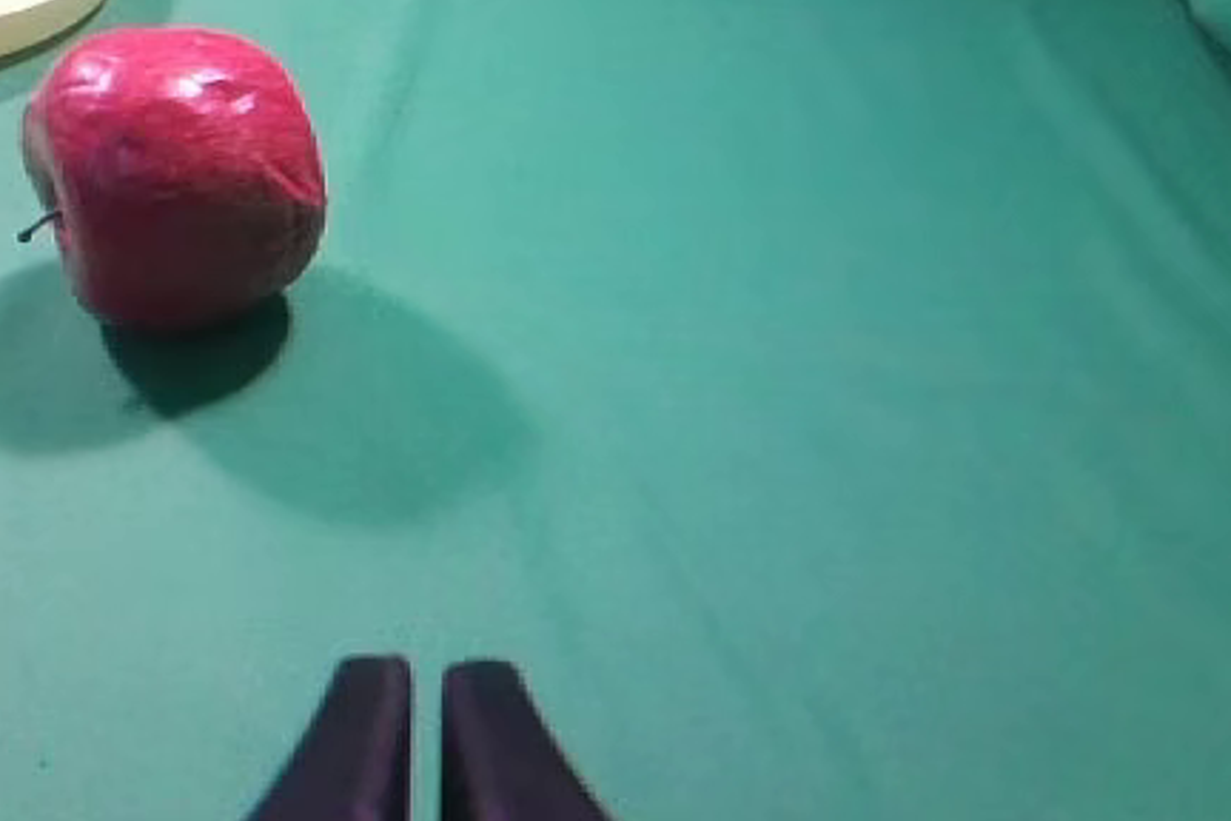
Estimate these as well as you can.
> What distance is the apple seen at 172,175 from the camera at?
Approx. 33.7 cm.
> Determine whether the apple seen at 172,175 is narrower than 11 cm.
Yes.
